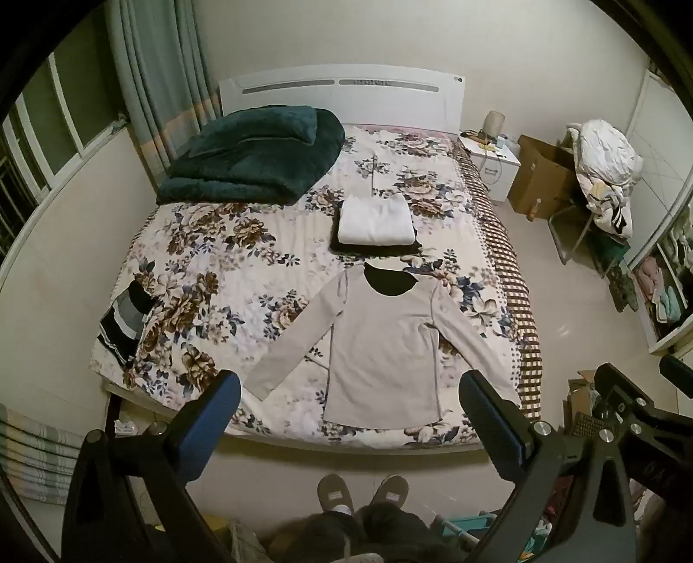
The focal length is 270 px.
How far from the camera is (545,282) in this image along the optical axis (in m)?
1.346

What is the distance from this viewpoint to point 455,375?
0.636 m

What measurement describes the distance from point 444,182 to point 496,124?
93.9 centimetres

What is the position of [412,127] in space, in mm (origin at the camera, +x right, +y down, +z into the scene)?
(437, -1104, 1492)

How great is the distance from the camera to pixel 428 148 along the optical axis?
1.302m

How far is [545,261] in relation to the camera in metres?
1.435

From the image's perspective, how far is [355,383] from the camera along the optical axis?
0.636 m

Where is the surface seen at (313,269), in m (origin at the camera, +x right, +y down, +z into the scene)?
(-0.106, -0.074, 0.826)

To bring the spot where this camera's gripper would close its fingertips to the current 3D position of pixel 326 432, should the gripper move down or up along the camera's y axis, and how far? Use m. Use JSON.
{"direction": "down", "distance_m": 0.306}

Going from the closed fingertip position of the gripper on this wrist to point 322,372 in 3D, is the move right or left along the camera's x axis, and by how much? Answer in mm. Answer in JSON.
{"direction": "left", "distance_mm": 64}

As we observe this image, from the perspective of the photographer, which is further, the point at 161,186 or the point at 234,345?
the point at 161,186

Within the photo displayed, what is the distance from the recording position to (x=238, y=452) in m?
0.852

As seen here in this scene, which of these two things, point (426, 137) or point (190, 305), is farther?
point (426, 137)

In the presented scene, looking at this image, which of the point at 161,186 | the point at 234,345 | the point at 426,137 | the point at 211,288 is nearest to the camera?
the point at 234,345

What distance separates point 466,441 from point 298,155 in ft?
3.919

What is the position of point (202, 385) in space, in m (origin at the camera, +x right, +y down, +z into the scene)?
(-0.403, 0.255, 0.624)

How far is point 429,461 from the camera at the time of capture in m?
0.850

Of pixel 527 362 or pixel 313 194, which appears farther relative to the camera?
pixel 313 194

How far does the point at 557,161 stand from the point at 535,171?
22.10 inches

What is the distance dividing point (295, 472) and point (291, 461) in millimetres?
46

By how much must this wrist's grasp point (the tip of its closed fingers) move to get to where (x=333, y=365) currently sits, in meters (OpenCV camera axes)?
(-0.036, 0.150, 0.527)

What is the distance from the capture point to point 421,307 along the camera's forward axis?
2.428 feet

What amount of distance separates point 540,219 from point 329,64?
192.3 cm

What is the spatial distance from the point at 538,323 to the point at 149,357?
178.5 centimetres

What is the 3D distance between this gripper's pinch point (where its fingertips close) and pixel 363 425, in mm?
542

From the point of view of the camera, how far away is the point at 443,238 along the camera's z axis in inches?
34.98

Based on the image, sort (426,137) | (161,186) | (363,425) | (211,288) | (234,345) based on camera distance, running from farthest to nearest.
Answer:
(426,137) > (161,186) > (211,288) > (234,345) > (363,425)
